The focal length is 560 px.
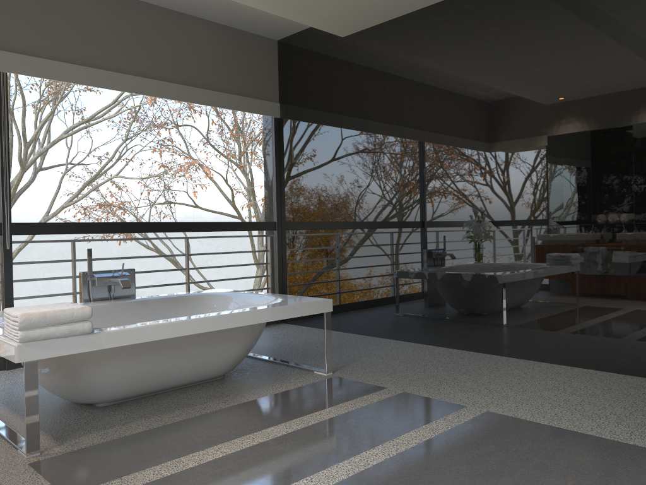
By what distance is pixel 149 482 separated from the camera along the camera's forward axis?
7.14 ft

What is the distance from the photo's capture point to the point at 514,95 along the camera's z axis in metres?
4.06

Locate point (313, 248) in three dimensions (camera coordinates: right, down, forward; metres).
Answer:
(-0.10, 0.12, 5.61)

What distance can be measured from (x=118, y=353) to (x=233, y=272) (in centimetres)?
443

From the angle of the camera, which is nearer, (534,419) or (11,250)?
(534,419)

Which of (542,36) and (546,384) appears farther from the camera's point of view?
(542,36)

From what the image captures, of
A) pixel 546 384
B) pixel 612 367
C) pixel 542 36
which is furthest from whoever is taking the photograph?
pixel 542 36

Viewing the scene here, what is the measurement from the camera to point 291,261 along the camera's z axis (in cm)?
584

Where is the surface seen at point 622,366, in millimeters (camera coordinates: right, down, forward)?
(1917, 830, 3583)

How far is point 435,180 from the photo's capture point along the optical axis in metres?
4.56

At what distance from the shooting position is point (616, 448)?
2.40 m

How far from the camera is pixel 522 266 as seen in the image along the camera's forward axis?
4.05 metres

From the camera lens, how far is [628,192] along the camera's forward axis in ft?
11.6

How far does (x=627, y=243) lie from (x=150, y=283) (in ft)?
15.9

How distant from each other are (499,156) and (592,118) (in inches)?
27.0

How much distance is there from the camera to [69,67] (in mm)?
4405

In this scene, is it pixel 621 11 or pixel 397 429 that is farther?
pixel 621 11

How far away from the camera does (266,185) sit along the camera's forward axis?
404 inches

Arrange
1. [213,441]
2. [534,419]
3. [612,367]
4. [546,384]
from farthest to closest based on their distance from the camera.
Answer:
[612,367] > [546,384] > [534,419] > [213,441]

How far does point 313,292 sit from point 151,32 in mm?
2826

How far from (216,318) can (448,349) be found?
6.97 feet

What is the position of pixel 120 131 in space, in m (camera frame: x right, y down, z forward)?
(-2.33, -1.21, 6.42)

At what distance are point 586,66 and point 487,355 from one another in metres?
2.14
